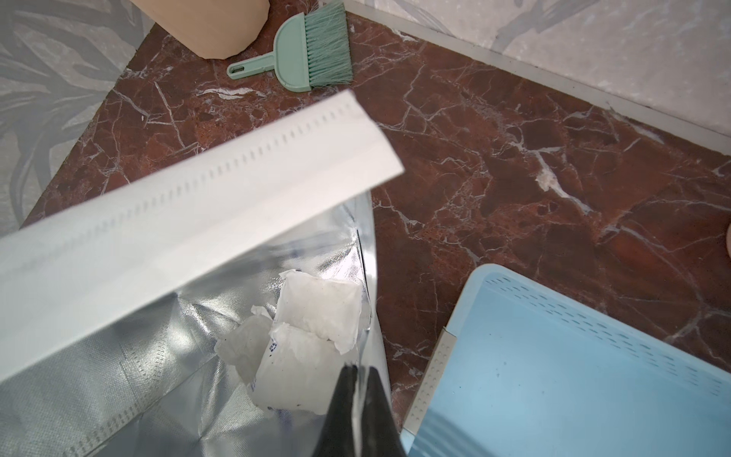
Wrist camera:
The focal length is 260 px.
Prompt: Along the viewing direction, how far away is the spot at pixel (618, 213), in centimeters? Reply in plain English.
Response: In camera coordinates, the spot at pixel (618, 213) has a depth of 27.9 centimetres.

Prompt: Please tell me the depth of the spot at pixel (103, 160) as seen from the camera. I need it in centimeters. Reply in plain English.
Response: The estimated depth of the spot at pixel (103, 160) from the camera is 42.6 centimetres.

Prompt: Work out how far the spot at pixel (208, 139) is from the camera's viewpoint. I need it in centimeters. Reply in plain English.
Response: The camera sees the spot at pixel (208, 139) at a depth of 39.4 centimetres.

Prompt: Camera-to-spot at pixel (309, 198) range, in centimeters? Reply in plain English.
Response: Along the camera's viewing axis, the spot at pixel (309, 198) is 6.2 centimetres out.

